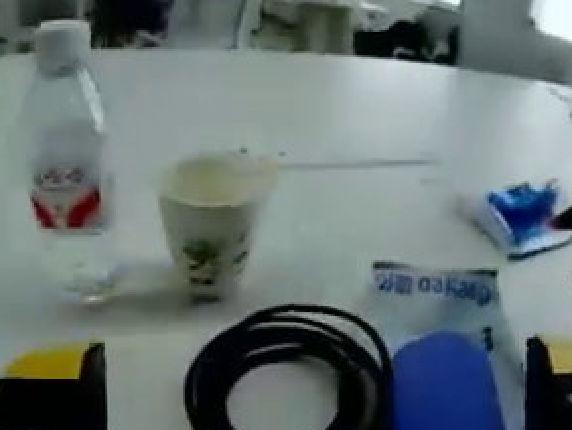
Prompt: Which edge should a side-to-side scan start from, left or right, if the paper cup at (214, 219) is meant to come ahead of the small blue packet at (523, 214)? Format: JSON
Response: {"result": "left"}

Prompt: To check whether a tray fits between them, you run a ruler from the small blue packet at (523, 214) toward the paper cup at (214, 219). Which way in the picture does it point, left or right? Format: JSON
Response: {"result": "left"}

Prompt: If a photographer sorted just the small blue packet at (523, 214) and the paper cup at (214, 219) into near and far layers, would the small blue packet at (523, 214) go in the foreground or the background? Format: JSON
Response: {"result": "the background"}

